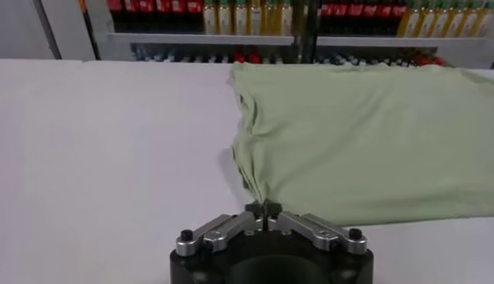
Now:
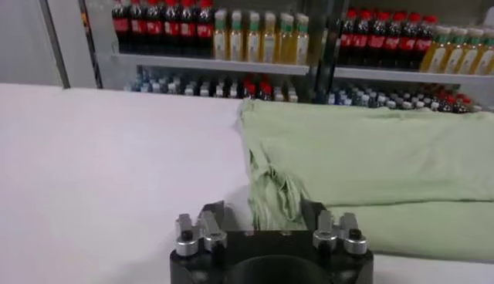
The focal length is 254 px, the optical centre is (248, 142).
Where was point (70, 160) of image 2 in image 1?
[108, 109]
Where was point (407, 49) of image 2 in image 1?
[384, 16]
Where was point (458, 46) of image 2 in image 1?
[431, 11]
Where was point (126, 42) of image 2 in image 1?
[120, 21]
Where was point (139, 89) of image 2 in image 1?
hidden
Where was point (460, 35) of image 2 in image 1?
[432, 0]
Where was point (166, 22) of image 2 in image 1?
[157, 0]
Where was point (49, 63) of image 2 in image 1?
[42, 46]
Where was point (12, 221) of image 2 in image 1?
[84, 142]
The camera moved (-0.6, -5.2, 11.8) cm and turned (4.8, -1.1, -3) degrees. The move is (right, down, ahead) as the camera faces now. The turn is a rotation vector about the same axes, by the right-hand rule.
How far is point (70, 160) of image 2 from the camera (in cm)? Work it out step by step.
In image 1: (108, 109)
Lens distortion: small
Without the rotation = (108, 109) rotated by (-4.8, 1.1, 3) degrees = (117, 124)
Parallax in x = 117 - 70 = 47 px
Pixels from centre = 117 - 248 = -131 px
Depth = (focal length * move right - pixels from centre * move ahead) / parallax = (254 * (-0.6) - (-131) * 11.8) / 47 = (-152.4 - (-1545.8)) / 47 = 1393.4 / 47 = 29.6 cm
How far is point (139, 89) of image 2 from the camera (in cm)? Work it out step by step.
In image 1: hidden, so can't triangulate
Estimated depth ≈ 122.0 cm
